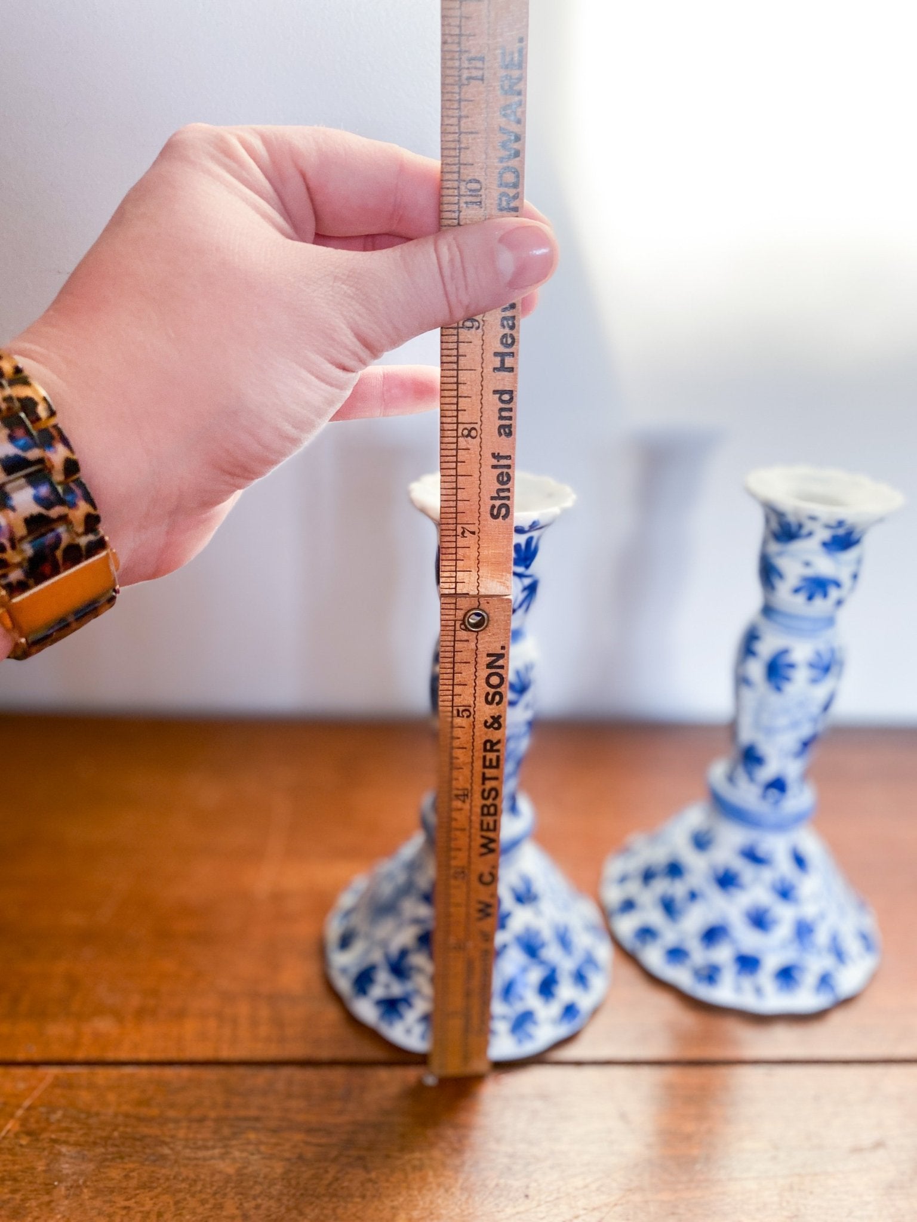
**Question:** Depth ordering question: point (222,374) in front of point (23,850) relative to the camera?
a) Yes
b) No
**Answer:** a

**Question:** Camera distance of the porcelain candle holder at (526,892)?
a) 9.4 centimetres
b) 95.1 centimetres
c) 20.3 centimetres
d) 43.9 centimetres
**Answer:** d

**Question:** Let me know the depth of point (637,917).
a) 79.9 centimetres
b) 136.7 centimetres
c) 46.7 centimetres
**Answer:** c

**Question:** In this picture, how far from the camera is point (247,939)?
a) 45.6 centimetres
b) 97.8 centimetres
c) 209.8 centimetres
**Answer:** a

